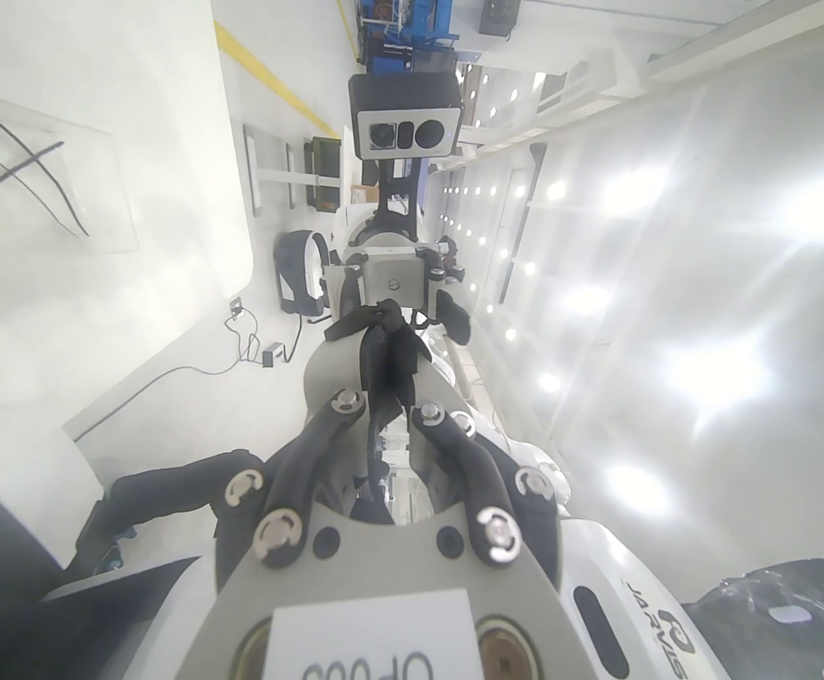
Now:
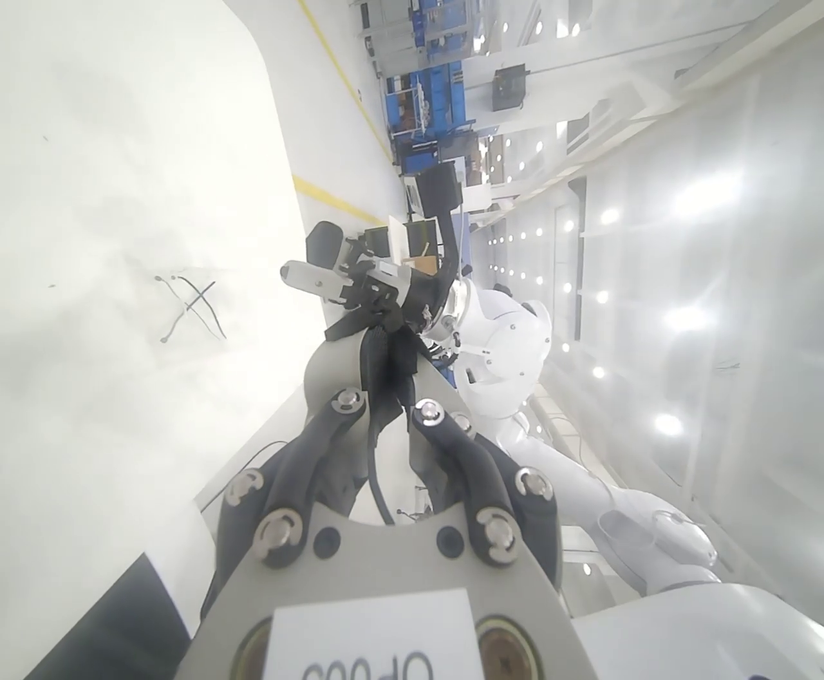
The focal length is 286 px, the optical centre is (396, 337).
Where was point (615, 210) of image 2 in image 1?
[562, 186]
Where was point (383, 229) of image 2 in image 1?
[336, 142]
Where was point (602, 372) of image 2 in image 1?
[513, 334]
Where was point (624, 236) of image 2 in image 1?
[562, 214]
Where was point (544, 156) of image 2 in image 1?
[516, 107]
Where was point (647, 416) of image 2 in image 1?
[537, 374]
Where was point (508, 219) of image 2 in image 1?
[467, 169]
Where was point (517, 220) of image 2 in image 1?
[476, 172]
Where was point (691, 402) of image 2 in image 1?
[570, 368]
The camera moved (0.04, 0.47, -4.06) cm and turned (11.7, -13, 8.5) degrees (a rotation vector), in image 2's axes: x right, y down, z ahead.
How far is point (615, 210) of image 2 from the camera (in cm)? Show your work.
In image 1: (562, 186)
Lens distortion: small
Corrected for the turn = (562, 186) rotated by (-11.7, 13, -8.5) degrees = (617, 209)
Parallax in x = 617 − 615 = 2 px, too small to triangulate
Depth by eye ≈ 487.6 cm
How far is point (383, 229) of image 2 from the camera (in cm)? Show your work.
In image 1: (336, 142)
Lens distortion: small
Corrected for the turn = (336, 142) rotated by (-11.7, 13, -8.5) degrees = (384, 227)
Parallax in y = 227 − 229 = -2 px, too small to triangulate
Depth by eye ≈ 295.0 cm
